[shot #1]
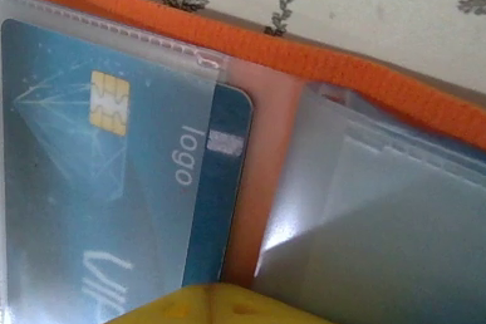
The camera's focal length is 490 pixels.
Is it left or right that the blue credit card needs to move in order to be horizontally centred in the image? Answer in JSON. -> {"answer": "right"}
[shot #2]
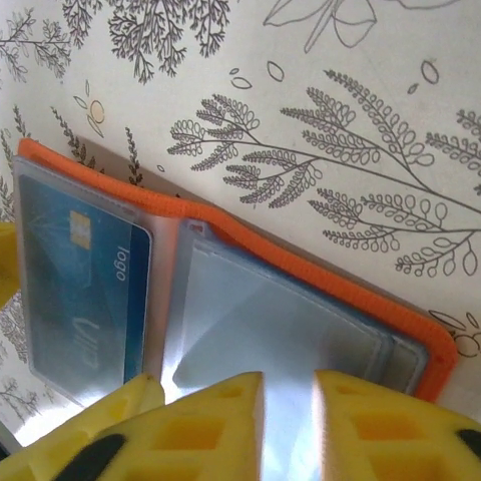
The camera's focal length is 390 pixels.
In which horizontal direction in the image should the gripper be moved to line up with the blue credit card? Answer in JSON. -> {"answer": "left"}
